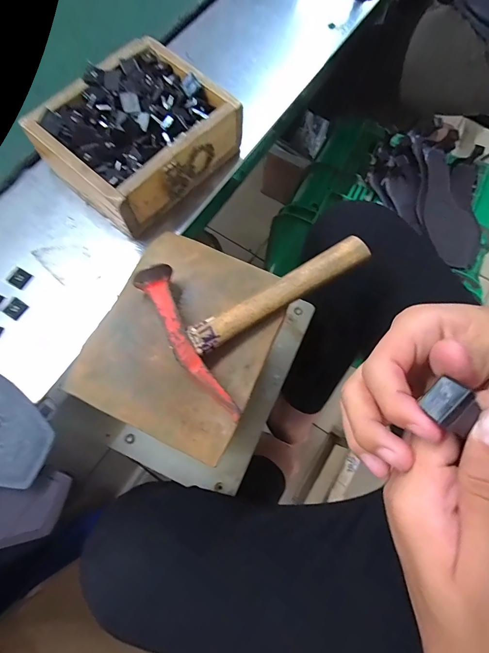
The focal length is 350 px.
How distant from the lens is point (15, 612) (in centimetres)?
43.0

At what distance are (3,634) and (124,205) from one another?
0.492m

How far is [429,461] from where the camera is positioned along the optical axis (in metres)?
0.156

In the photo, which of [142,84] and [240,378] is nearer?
[240,378]

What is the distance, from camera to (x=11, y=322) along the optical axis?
0.353 metres

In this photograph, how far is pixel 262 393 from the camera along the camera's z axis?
0.461 m

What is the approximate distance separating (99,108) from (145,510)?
42.5 centimetres

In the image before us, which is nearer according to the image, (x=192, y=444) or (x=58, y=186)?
(x=192, y=444)

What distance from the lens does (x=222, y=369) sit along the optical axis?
30.9 centimetres

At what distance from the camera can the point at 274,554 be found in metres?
0.358

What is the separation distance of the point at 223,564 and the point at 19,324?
31.0 cm

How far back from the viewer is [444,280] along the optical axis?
46.9 cm

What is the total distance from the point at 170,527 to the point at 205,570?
5.1 cm

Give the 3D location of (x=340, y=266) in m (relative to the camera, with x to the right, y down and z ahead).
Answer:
(0.091, -0.057, 0.331)

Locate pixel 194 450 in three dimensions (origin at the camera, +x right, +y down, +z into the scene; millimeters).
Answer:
(-41, 102, 290)

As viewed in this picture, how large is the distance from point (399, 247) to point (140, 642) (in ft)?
1.692

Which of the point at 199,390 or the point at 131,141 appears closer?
the point at 199,390

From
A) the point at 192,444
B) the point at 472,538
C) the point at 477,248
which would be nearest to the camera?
the point at 472,538

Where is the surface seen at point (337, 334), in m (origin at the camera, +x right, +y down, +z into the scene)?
(0.153, 0.012, 0.574)

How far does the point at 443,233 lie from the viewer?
2.062 feet

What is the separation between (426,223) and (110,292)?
0.547 meters

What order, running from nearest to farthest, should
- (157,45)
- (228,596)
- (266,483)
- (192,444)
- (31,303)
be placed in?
(192,444) < (228,596) < (31,303) < (157,45) < (266,483)

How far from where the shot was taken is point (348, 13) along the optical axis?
0.526 m
